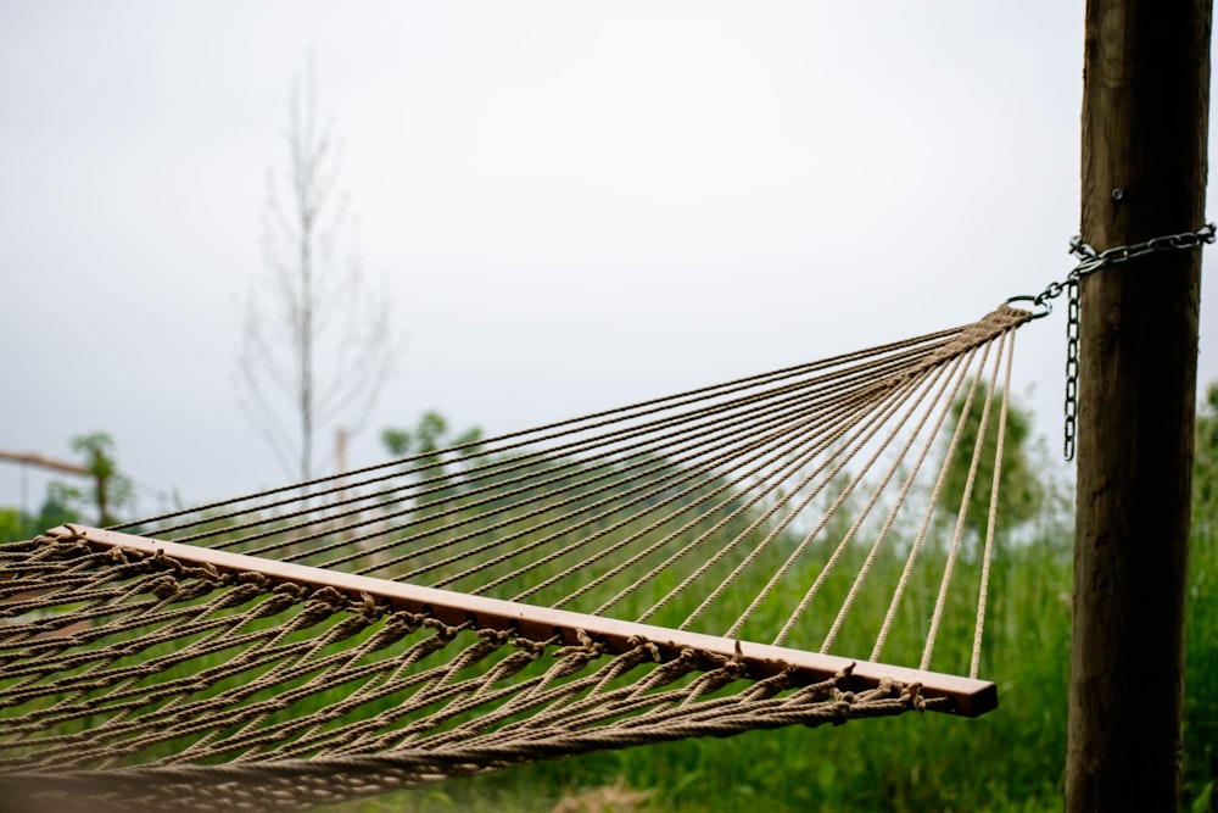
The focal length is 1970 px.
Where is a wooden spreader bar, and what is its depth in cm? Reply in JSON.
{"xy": [559, 619], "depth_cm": 222.9}
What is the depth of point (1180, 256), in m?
2.293
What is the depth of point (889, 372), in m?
2.530
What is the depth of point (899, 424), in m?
2.421
